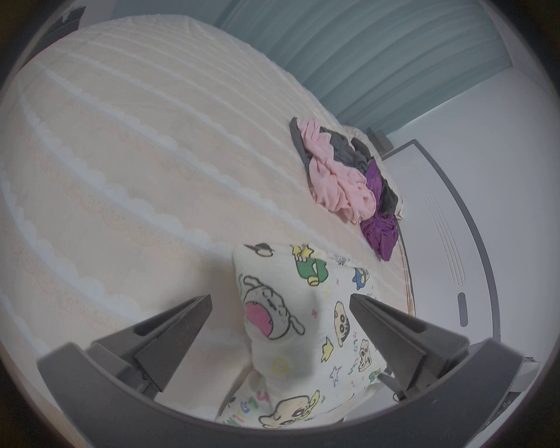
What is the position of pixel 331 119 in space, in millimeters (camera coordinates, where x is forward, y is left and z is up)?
(741, -299, 605)

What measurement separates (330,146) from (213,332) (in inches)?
14.93

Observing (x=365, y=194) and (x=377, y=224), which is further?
(x=377, y=224)

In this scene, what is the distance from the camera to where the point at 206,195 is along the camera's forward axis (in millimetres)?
147

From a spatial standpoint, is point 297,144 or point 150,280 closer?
point 150,280

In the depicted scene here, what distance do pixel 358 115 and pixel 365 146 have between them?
1.19 metres

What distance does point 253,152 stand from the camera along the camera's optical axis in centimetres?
21.7

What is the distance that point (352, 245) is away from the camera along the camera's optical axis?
1.046ft

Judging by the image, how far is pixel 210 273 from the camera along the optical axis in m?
0.12

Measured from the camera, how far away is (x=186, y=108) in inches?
6.40

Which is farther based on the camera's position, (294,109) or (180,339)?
(294,109)

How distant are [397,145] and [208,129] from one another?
1.57 meters

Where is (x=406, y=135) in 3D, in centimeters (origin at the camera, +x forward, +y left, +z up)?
(100.4, -116.9, 81.2)

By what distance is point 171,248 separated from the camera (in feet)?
0.36

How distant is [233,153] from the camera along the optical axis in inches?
7.50

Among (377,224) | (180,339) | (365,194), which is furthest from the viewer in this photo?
(377,224)

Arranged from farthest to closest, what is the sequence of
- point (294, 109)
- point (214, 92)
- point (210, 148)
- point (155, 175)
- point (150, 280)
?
point (294, 109) > point (214, 92) > point (210, 148) > point (155, 175) > point (150, 280)

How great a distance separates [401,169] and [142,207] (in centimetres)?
139.6

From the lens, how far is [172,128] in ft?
0.46

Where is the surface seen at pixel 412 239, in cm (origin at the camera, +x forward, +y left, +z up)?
(70.1, -77.3, -8.6)

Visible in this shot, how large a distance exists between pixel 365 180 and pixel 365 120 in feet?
4.68

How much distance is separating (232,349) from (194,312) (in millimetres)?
74

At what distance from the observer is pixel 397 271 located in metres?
0.56
